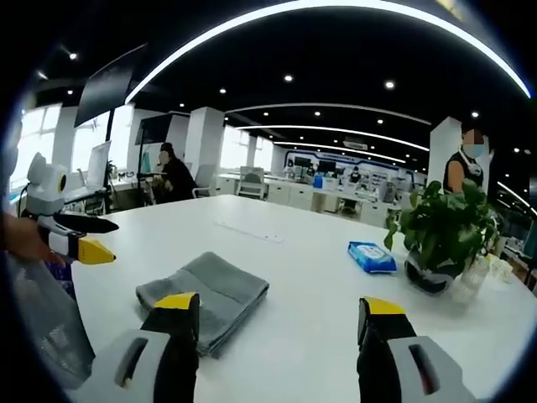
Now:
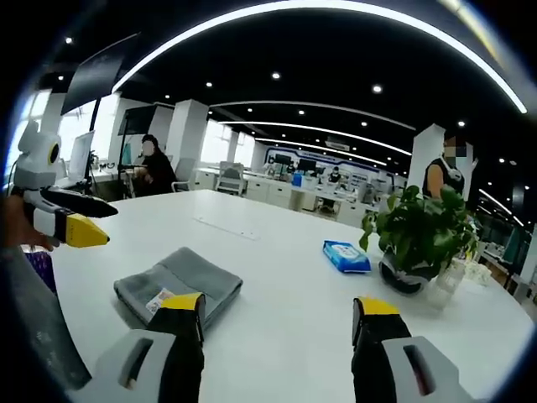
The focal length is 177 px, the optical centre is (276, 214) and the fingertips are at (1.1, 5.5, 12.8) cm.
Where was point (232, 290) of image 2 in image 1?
[259, 294]
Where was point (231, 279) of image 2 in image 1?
[257, 282]
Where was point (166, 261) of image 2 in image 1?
[190, 266]
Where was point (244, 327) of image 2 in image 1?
[270, 330]
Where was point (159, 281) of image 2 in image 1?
[182, 286]
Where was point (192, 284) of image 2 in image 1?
[217, 288]
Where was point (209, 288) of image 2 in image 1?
[234, 292]
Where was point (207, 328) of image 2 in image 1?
[232, 332]
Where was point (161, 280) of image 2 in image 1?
[184, 285]
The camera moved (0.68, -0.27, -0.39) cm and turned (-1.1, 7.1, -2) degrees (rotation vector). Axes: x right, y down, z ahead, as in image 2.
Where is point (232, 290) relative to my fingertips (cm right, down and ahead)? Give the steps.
In image 1: (259, 294)
Lens distortion: small
With the camera's turn undone = (259, 294) rotated by (1.1, -7.1, 2) degrees = (234, 291)
Shift in x = 234 − 232 = 2 px, too small to triangulate
Depth ≈ 26.7 cm
Right of the camera ≈ -7.2 cm
Down from the camera ≈ 12.5 cm
Offset = (right, down, depth) − fingertips = (-7.2, 12.5, 26.7) − (1.1, 5.5, 12.8) = (-8.3, 7.0, 13.9) cm
If I closed now, would that point be between the fingertips? no
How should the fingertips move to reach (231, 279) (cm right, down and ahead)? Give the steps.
In image 1: (257, 282)
Lens distortion: small
With the camera's turn undone = (257, 282) rotated by (1.1, -7.1, 2) degrees = (232, 278)
Shift in x = 232 − 231 = 1 px, too small to triangulate
Depth ≈ 28.8 cm
Right of the camera ≈ -7.9 cm
Down from the camera ≈ 11.2 cm
Offset = (right, down, depth) − fingertips = (-7.9, 11.2, 28.8) − (1.1, 5.5, 12.8) = (-9.0, 5.7, 16.0) cm
If I closed now, would that point be between the fingertips? no
